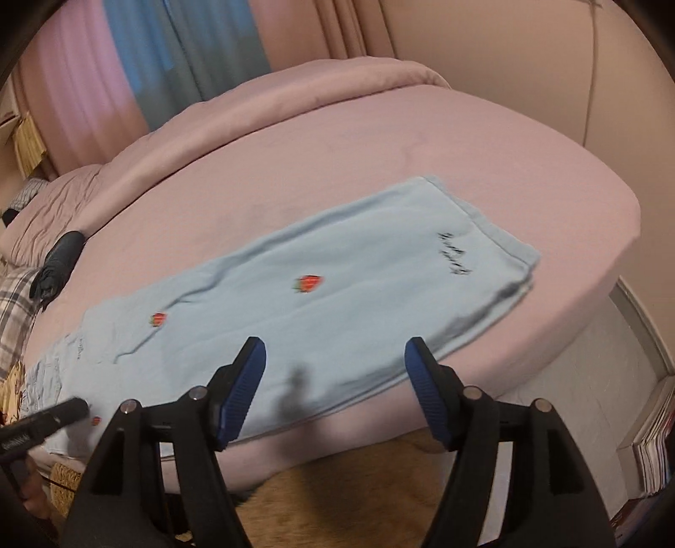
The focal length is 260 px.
1. Give the depth of the surface at [453, 76] relative to the camera.
80.9 cm
2. Please give distance of the surface at [507, 185] from the surface at [139, 243].
53.0 cm
3. Calculate the distance from the surface at [454, 152] to the surface at [453, 76].
97.9 cm
4. Depth of the surface at [422, 302] from the viewer?
15.5 cm
5. How far is it from the surface at [456, 414] over to the surface at [422, 302]?
9.4 cm
